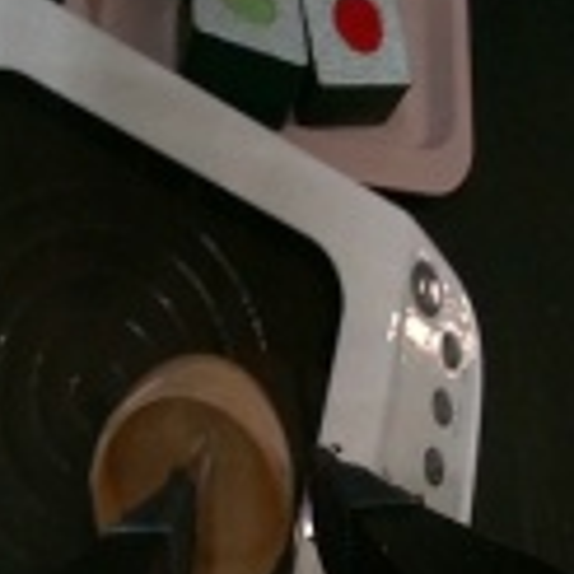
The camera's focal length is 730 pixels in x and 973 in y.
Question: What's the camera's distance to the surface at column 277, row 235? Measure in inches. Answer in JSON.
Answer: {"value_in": 8.3}

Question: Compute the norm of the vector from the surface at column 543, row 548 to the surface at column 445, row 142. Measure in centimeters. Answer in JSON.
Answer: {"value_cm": 11.5}

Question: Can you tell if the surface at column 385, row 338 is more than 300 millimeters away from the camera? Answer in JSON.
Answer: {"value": false}

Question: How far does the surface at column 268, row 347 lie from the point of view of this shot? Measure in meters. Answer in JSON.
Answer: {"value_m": 0.198}

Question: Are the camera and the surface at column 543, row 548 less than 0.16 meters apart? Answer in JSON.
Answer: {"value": false}

